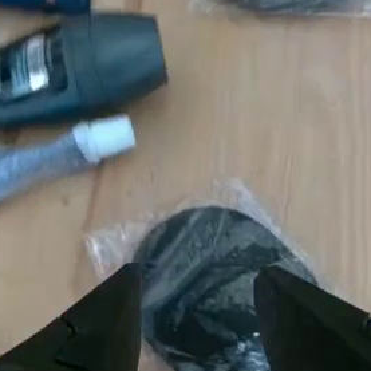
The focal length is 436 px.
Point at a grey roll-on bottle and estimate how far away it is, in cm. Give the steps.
Pixel: (61, 67)
Edge pixels: (43, 28), (69, 120)
Span in the image = √((69 − 43)² + (120 − 28)²) = 96 px
Real span ≈ 4.3 cm
Depth = focal length × real span ÷ span in the image = 436 × 4.3 ÷ 96 = 19.5 cm
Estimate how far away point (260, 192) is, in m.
0.213
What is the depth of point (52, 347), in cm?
6.4
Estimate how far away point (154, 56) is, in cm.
19.5
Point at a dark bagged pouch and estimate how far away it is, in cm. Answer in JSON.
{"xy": [209, 303], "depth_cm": 18.8}
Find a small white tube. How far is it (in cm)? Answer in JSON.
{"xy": [26, 168], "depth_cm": 19.5}
